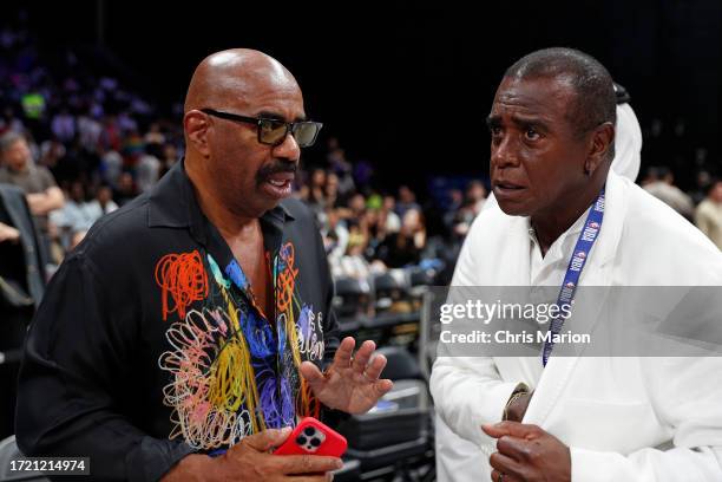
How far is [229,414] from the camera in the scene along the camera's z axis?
6.07 feet

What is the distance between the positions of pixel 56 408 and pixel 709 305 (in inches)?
50.9

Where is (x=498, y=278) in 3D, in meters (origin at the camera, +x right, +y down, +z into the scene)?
(0.31, 0.08, 1.86)

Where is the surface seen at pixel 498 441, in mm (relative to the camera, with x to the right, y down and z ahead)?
(260, 378, 1556)

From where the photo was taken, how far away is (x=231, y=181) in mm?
1914

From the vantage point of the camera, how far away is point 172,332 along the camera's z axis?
70.1 inches

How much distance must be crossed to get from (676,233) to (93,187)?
9.06 metres

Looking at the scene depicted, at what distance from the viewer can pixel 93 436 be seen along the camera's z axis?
1.66 metres

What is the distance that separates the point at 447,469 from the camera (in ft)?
7.24

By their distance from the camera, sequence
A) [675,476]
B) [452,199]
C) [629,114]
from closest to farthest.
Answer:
[675,476]
[629,114]
[452,199]

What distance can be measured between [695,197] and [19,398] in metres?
12.0

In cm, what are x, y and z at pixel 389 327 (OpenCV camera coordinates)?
(26, 79, 748)

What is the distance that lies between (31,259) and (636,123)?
8.33 feet

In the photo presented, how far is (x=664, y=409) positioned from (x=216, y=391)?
938 millimetres

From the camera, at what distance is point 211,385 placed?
1822 millimetres

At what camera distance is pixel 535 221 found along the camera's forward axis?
1.86m

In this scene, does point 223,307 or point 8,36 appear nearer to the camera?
point 223,307

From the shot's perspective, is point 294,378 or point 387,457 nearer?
point 294,378

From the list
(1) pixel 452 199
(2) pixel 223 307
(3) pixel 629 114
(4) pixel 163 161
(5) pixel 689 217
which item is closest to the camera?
(2) pixel 223 307

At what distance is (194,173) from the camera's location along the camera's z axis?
1.98 m

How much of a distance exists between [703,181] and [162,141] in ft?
28.4

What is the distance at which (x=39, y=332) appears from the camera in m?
1.71
